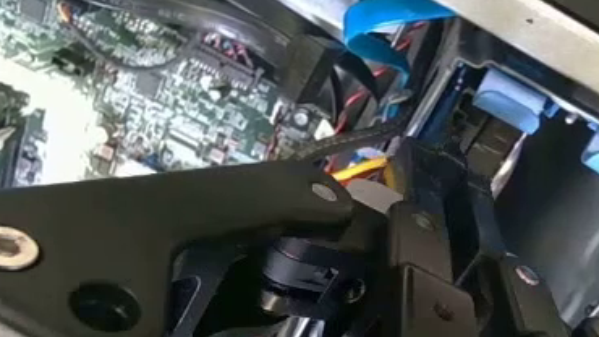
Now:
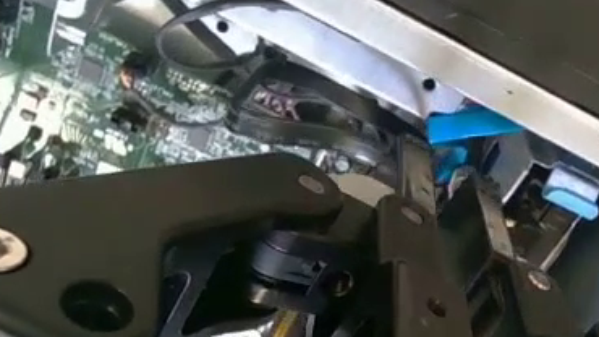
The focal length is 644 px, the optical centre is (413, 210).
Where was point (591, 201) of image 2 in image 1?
[532, 112]
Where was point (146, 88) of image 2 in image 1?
[91, 28]
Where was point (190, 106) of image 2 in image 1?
[138, 48]
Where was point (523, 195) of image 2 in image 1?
[452, 105]
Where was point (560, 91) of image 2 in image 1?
out of view
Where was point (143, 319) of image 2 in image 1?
on the gripper
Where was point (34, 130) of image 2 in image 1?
out of view
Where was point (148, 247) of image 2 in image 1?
on the gripper
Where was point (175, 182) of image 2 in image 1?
on the gripper
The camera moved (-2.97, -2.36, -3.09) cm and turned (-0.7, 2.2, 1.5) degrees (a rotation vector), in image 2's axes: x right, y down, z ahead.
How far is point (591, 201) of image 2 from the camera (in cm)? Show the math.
Same point in image 1: (532, 112)
Lens distortion: small
Corrected for the turn = (532, 112) rotated by (0.7, -2.2, -1.5) degrees = (504, 102)
Parallax in y = 102 - 201 = -99 px
Pixels from centre = 102 - 210 = -108 px
Depth = (focal length * move down - pixels from centre * move ahead) / parallax = (644 * (-2.36) - (-108) * (-3.09)) / (-99) = (-1519.84 - 333.72) / (-99) = -1853.56 / (-99) = 18.7 cm
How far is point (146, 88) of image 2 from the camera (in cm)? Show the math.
Same point in image 1: (91, 28)
Lens distortion: small
Corrected for the turn = (91, 28) rotated by (0.7, -2.2, -1.5) degrees = (53, 25)
Parallax in x = 53 - 146 = -93 px
Pixels from centre = 53 - 413 = -360 px
Depth = (focal length * move right - pixels from centre * move ahead) / parallax = (644 * (-2.97) - (-360) * (-3.09)) / (-93) = (-1912.68 - 1112.4) / (-93) = -3025.08 / (-93) = 32.5 cm
